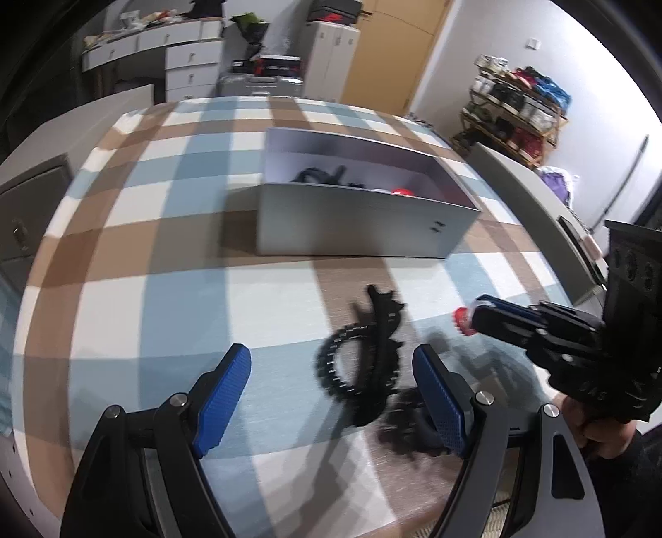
> Check if pixel [284, 333] is closer to camera than pixel [222, 235]. Yes or no?
yes
> Is pixel [235, 83] farther from the camera than pixel [370, 469]? Yes or no?
yes
> Can you tell how far pixel [313, 376] is from the camera in centimetres?
14.2cm
> Is distance camera to pixel [529, 162] smaller than 200cm? Yes or no?
yes
> Tell me the distance between the camera and pixel [291, 332]. (Unit: centimetres)
15.6cm
> Taking depth into account, what's the distance between pixel [235, 83] and pixel [313, 376] in centimetres?
146.3cm
